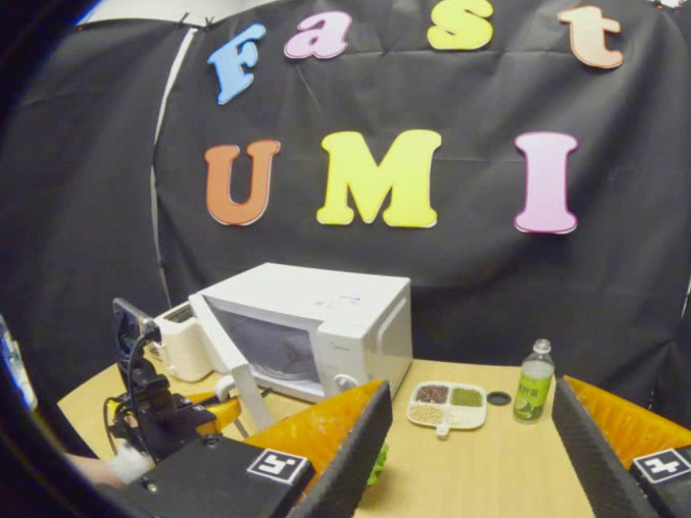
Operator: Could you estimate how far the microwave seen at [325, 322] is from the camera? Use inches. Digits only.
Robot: 21.7
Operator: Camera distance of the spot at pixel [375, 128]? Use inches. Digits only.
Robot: 34.6
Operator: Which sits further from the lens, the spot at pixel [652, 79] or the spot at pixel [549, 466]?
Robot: spot at pixel [652, 79]
